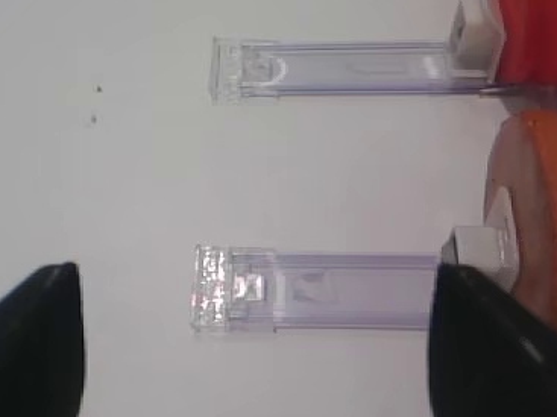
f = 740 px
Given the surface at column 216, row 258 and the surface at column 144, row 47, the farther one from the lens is the surface at column 144, row 47.
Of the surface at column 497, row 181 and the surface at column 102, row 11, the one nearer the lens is the surface at column 497, row 181.
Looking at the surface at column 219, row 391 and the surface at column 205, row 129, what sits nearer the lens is the surface at column 219, row 391.
